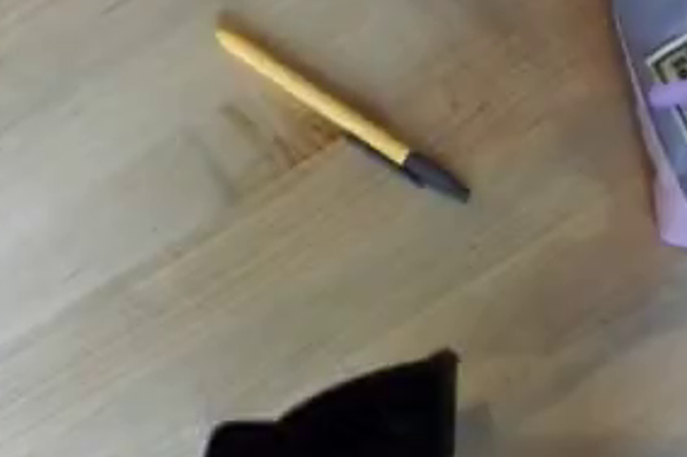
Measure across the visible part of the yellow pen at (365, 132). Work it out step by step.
Real size ≈ 14.6 cm
Opposite edges: (217, 33), (466, 200)
Size in the image = √((466 - 217)² + (200 - 33)²) = 300 px
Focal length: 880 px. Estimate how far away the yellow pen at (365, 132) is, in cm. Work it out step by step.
Distance from the camera = focal length × real size / size in the image = 880 × 14.6 / 300 = 42.8 cm
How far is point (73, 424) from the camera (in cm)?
40.1
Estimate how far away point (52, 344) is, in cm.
40.7
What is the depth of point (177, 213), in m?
0.416
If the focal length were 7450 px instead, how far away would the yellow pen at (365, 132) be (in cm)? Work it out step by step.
Distance from the camera = focal length × real size / size in the image = 7450 × 14.6 / 300 = 362.6 cm
